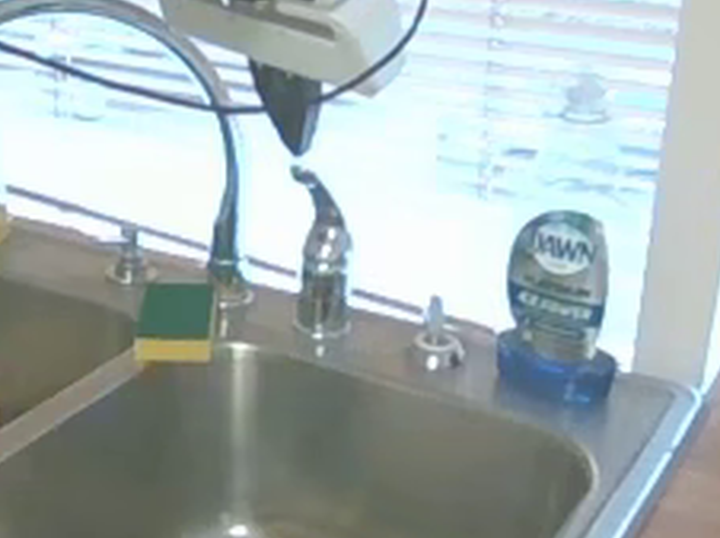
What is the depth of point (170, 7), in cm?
91.1
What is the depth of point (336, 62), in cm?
81.7
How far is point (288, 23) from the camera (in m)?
0.830
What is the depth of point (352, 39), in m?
0.782
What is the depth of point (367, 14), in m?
0.783
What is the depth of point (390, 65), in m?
0.810
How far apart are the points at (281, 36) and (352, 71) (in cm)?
6.0
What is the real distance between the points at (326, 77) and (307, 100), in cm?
6.5
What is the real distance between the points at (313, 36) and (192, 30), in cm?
12.4
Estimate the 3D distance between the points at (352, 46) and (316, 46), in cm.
4.0
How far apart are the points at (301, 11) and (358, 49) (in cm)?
4.4
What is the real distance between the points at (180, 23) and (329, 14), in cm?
17.0
